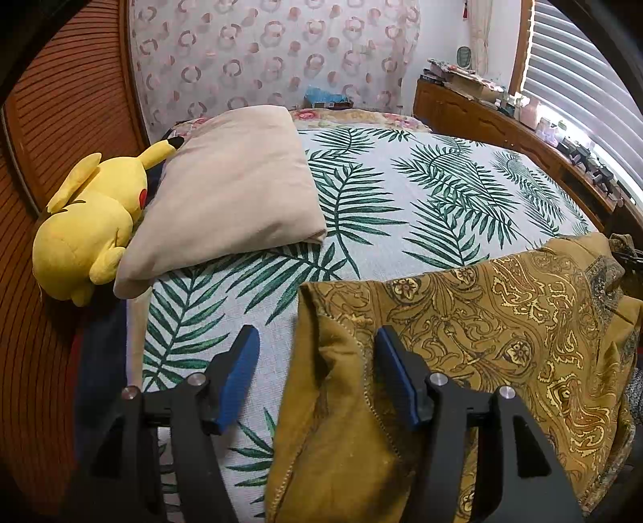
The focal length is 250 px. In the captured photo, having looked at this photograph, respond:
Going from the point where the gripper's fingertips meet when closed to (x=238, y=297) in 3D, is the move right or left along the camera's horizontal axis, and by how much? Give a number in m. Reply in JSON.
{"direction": "left", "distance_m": 0.047}

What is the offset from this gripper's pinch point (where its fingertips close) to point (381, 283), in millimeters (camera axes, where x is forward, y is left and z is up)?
(5, -35, 26)

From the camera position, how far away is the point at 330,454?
0.078 meters

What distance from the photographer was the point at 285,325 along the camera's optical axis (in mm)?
129

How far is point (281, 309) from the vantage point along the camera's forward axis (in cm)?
13.5

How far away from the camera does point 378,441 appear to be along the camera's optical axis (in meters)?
0.085

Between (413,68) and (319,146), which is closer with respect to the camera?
(319,146)

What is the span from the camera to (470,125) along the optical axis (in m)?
1.304

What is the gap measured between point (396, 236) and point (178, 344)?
16.1cm

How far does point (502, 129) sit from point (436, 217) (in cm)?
159.8

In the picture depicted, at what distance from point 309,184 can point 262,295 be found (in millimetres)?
92

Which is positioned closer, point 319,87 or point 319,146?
point 319,146

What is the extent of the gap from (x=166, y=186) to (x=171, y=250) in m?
0.073

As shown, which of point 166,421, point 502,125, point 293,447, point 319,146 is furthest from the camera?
point 502,125

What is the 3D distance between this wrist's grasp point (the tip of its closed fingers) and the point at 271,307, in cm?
2.9

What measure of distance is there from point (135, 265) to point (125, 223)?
0.365 m

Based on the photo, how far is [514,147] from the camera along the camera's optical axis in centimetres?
101.9

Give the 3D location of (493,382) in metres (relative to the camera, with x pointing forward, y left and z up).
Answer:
(0.102, -0.098, -0.064)

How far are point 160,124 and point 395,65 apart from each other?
200.3 centimetres

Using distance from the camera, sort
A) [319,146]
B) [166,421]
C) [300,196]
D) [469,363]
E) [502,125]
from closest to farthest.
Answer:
1. [166,421]
2. [469,363]
3. [300,196]
4. [319,146]
5. [502,125]

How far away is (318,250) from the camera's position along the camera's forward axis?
0.163m

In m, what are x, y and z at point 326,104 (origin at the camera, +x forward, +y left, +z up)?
(1.557, -0.055, 1.210)

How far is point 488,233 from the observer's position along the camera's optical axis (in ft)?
0.610

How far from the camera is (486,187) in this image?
0.801 ft

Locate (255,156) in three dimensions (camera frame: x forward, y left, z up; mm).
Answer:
(190, 54, 94)

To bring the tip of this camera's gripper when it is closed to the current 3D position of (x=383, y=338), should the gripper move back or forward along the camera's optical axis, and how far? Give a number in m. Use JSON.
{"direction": "back", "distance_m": 0.026}

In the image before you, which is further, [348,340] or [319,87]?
[319,87]
